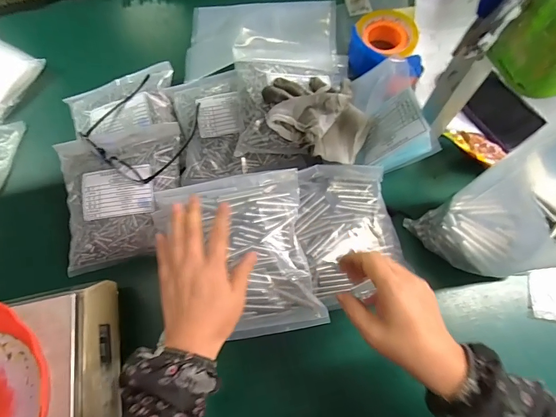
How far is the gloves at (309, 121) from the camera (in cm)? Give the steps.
Edges: (265, 120), (369, 120)
True size: about 14.8 cm
Size in the image = 369 - 265 = 104 px
Focal length: about 340 px
Depth = focal length * true size / size in the image = 340 * 14.8 / 104 = 48.4 cm
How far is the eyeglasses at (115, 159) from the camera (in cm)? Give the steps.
Edges: (199, 104), (125, 178)
True size: about 16.1 cm
Size in the image = sqrt((199 - 125)^2 + (178 - 104)^2) = 105 px
Depth = focal length * true size / size in the image = 340 * 16.1 / 105 = 52.1 cm
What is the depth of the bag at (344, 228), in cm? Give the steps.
Edges: (329, 165), (363, 299)
True size: about 18.3 cm
Size in the image = sqrt((363 - 329)^2 + (299 - 165)^2) = 138 px
Depth = focal length * true size / size in the image = 340 * 18.3 / 138 = 45.1 cm
